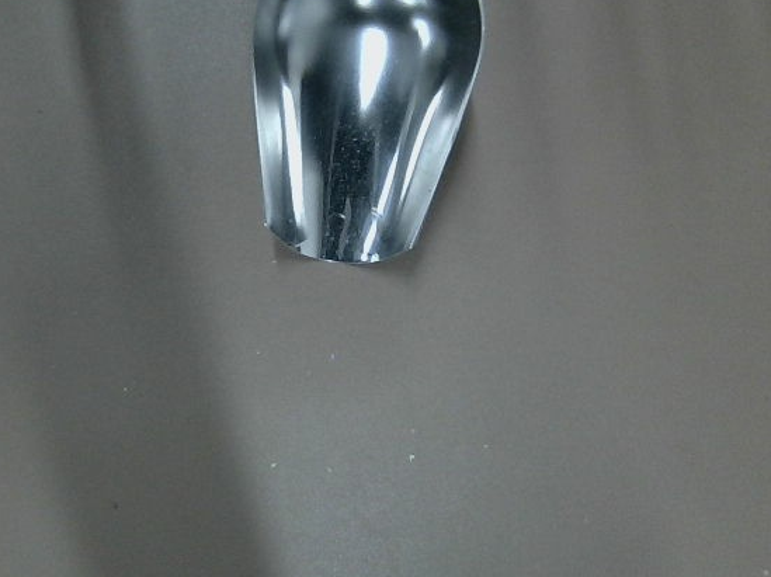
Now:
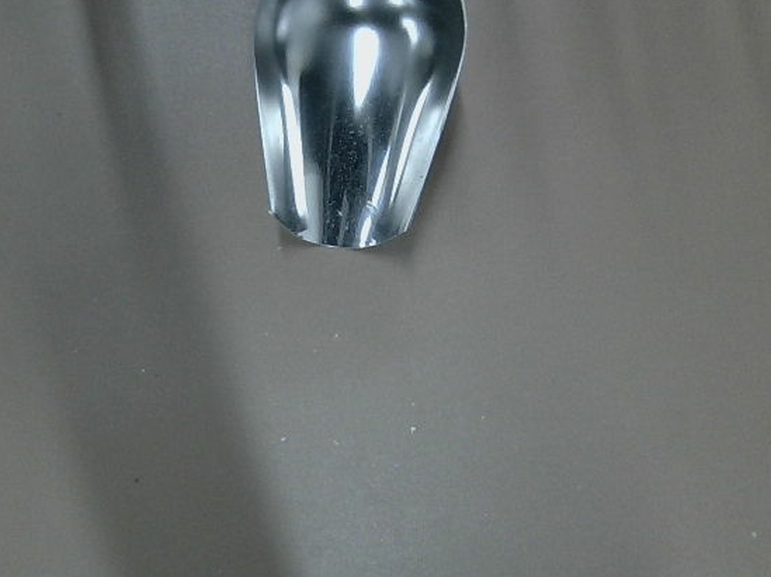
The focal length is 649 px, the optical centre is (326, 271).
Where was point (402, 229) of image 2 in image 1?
[407, 245]
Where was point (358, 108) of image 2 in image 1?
[363, 114]
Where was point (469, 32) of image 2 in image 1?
[486, 36]
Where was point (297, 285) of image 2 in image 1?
[292, 301]
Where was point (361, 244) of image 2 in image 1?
[363, 259]
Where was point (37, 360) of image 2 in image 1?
[11, 374]
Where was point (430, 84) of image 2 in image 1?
[442, 91]
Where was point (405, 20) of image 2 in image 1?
[416, 20]
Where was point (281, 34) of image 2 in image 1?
[283, 32]
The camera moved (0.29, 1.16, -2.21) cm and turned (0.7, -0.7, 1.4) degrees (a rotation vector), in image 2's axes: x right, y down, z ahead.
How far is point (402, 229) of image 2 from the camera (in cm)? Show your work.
In image 1: (407, 245)
Lens distortion: small
Without the rotation = (407, 245) rotated by (-0.7, 0.7, -1.4) degrees = (414, 251)
Parallax in y = 251 - 229 = 22 px
Pixels from centre = 251 - 271 = -20 px
Depth = (focal length · move down - pixels from centre · move ahead) / parallax = (649 · 1.16 - (-20) · (-2.21)) / 22 = (752.84 - 44.2) / 22 = 708.64 / 22 = 32.2 cm
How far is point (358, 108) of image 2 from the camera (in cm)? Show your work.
In image 1: (363, 114)
Lens distortion: small
Without the rotation = (363, 114) rotated by (-0.7, 0.7, -1.4) degrees = (367, 121)
Parallax in y = 121 - 108 = 13 px
Pixels from centre = 121 - 271 = -150 px
Depth = (focal length · move down - pixels from centre · move ahead) / parallax = (649 · 1.16 - (-150) · (-2.21)) / 13 = (752.84 - 331.5) / 13 = 421.34 / 13 = 32.4 cm
